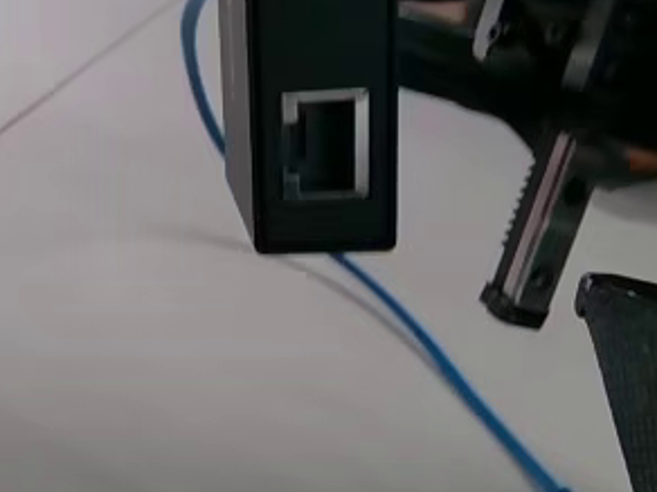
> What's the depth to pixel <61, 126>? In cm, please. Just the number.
37.9
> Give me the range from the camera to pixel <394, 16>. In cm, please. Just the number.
11.1
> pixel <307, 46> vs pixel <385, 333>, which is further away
pixel <385, 333>
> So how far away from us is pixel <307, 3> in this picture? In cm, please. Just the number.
10.8
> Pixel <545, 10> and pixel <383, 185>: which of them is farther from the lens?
pixel <545, 10>
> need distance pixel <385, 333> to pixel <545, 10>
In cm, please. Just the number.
19.7
